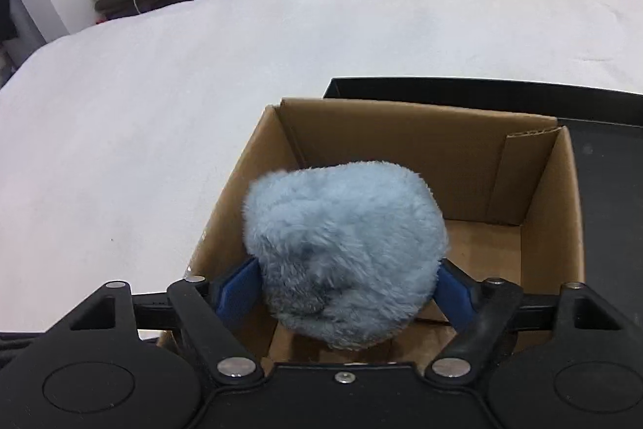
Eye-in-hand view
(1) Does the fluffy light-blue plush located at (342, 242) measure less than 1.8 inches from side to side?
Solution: no
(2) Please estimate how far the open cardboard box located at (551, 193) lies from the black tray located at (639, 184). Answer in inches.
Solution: 6 inches
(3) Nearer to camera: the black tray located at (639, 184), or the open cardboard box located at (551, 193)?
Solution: the open cardboard box
